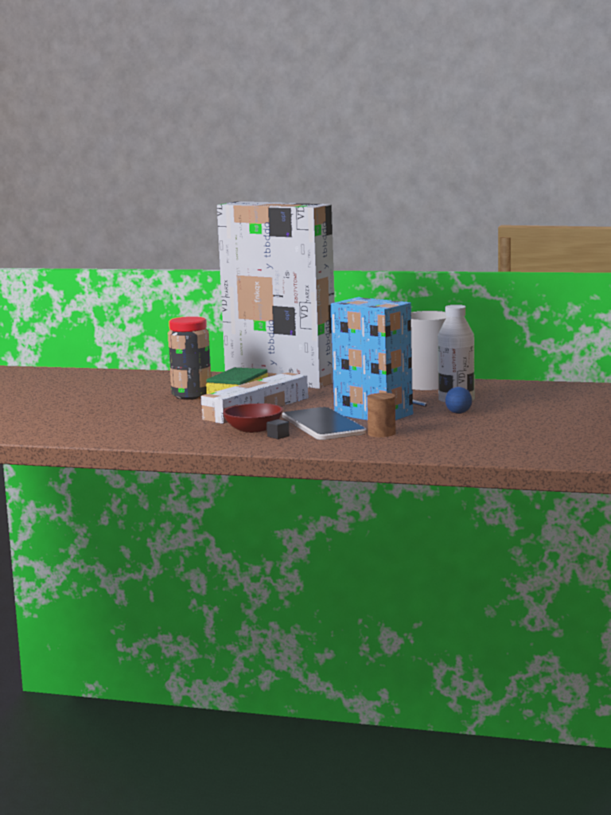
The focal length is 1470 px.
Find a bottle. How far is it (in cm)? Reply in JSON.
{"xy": [455, 352], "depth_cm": 223.2}
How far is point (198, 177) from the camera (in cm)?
561.9
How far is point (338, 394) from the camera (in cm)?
219.1
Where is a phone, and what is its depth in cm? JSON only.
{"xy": [324, 423], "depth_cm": 212.0}
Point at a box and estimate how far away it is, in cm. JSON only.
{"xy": [256, 393], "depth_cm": 222.1}
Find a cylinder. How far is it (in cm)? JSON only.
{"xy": [381, 415], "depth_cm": 206.0}
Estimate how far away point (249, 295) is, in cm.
241.3
